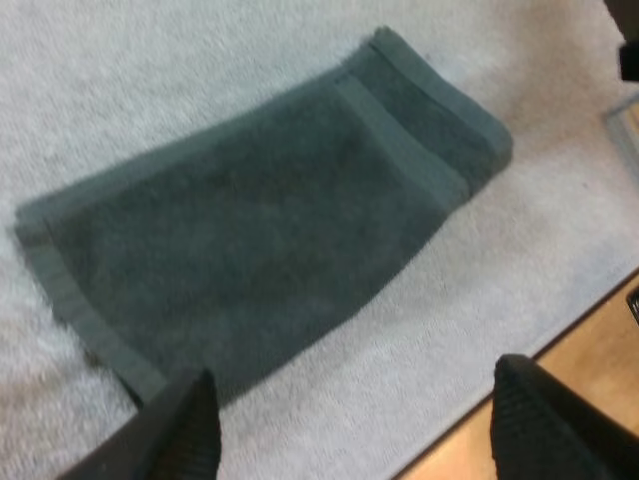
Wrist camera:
Find out if pixel [471, 120] is farther than 800 millimetres from the camera
Return a boolean. -> false
Would you say pixel [144, 330] sits under 200 millimetres away from the camera? Return a boolean. -> false
Is pixel [335, 110] at less than 640 millimetres from the camera? Return a boolean. -> true
Please report the distance between the lens and pixel [234, 167]. Roughly is fine. -> 358 millimetres
How far does the camera sit from pixel [320, 189]? Roughly is fine. -> 382 millimetres
Could you check which is nearer to the camera, pixel [505, 228] or pixel [321, 376]? -> pixel [321, 376]
